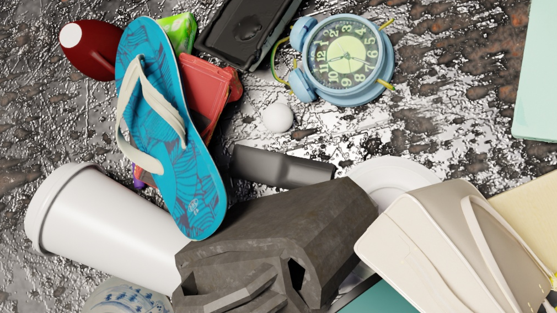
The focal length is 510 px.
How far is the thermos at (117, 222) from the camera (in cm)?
64.9
